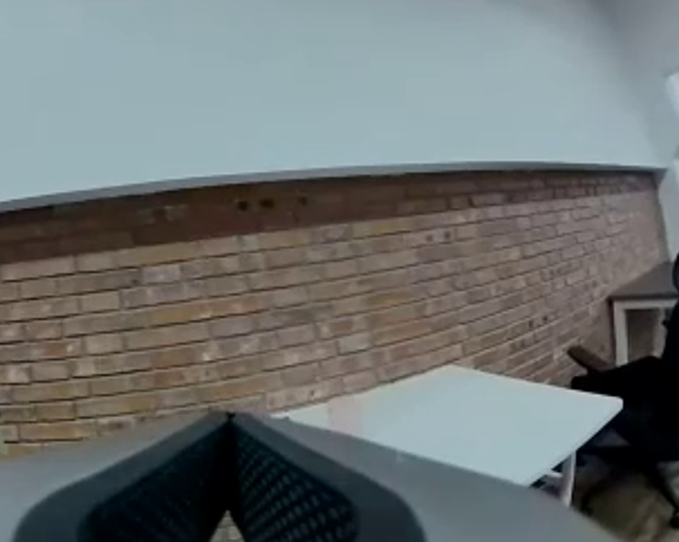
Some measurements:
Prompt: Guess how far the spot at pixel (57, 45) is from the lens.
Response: 60.9 cm

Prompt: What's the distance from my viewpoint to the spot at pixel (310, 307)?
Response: 101.9 cm

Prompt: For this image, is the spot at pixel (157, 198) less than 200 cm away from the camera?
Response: Yes

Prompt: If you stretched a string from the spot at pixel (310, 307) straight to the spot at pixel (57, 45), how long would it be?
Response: 109.2 cm

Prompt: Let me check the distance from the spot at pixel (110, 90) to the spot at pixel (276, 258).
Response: 67.4 cm

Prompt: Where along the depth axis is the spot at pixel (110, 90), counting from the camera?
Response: 68.0 cm

